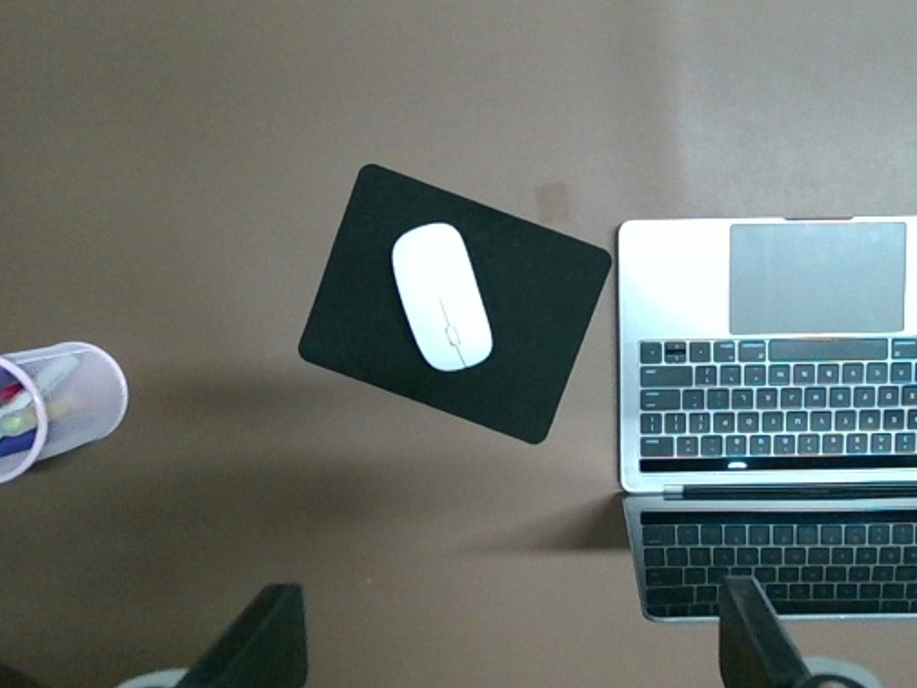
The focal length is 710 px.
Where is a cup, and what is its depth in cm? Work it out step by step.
Location: (51, 399)
Edges: (41, 349), (52, 455)
Apparent span = √((52 - 41)² + (455 - 349)²) = 107 px
Physical span ≈ 8.0 cm
Distance = focal length · physical span / apparent span = 710 · 8.0 / 107 = 53.1 cm
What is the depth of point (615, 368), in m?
0.550
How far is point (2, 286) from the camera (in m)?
0.553
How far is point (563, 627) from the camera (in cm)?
56.9
